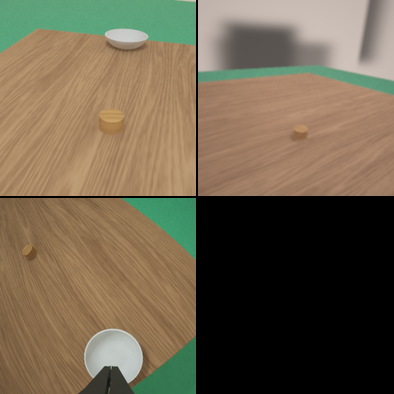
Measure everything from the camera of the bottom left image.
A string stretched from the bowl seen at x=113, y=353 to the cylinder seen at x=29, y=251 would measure thirty-nine centimetres.
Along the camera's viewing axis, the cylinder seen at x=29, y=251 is forty-six centimetres out.
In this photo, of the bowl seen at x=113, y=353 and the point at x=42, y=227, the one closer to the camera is the bowl seen at x=113, y=353.
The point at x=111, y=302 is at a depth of thirty-seven centimetres.
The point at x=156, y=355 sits thirty-one centimetres from the camera.
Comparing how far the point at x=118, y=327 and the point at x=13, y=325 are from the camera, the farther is the point at x=13, y=325.
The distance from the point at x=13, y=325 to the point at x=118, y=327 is thirty-two centimetres.
